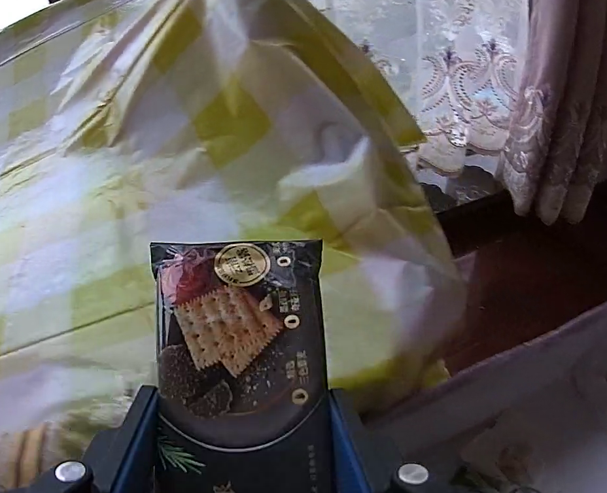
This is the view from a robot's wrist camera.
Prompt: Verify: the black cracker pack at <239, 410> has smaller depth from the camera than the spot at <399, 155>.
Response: Yes

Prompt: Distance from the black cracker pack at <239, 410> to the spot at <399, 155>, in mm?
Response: 176 mm

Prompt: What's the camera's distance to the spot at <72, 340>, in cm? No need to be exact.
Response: 20 cm

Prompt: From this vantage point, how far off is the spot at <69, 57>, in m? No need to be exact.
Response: 0.42 m

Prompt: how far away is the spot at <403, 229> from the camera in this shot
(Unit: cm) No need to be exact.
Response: 22 cm

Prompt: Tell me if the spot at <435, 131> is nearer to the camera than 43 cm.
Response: No

